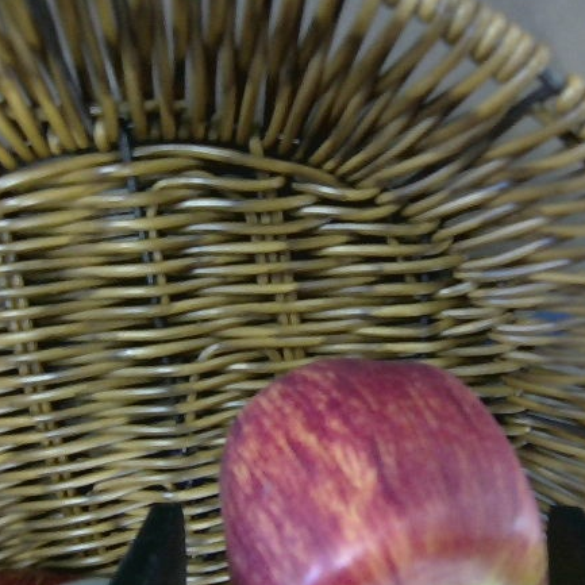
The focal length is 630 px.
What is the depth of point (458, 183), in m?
0.136
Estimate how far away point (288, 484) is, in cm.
11.0
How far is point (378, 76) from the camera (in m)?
0.118
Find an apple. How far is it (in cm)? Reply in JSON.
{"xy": [383, 516], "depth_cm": 10.1}
